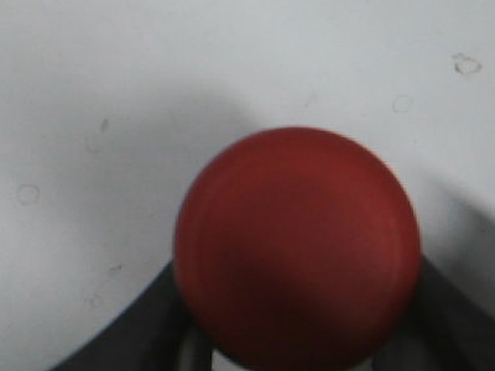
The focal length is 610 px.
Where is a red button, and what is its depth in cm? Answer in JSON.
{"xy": [298, 241], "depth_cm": 9.2}
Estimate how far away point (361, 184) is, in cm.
9.5
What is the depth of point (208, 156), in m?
0.167
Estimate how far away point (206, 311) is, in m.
0.091
